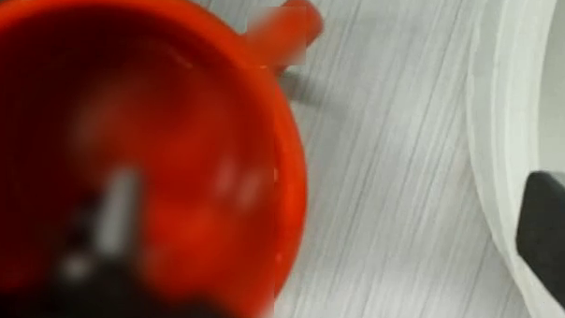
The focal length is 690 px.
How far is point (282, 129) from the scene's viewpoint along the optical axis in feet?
0.504

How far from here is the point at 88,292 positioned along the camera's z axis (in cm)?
10.6

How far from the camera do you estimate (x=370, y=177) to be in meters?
0.228

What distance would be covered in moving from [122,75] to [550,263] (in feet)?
0.389

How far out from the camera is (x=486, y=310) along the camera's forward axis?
240 mm

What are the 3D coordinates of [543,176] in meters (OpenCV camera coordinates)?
(0.058, 0.004, 0.162)

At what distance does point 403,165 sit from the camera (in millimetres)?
228

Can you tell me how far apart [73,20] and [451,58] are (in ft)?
0.411

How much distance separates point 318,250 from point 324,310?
0.068ft

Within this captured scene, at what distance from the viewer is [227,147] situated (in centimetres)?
19.9

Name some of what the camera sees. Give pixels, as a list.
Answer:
- clear plastic container (512, 58)

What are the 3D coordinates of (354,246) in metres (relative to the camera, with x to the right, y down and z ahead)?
(0.023, 0.028, 0.230)

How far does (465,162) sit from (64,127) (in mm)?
128

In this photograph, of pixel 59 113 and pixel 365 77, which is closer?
pixel 59 113

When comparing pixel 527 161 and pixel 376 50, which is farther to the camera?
pixel 376 50

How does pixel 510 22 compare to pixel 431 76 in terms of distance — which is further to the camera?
pixel 431 76

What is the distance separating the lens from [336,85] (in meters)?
0.222

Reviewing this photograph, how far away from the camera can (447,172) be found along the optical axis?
231mm
